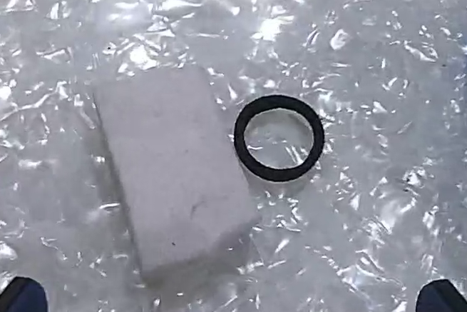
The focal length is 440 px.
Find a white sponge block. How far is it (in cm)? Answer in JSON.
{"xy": [175, 173], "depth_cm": 19.1}
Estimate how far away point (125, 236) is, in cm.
19.6
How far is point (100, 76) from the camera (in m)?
0.229
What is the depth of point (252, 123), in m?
0.226
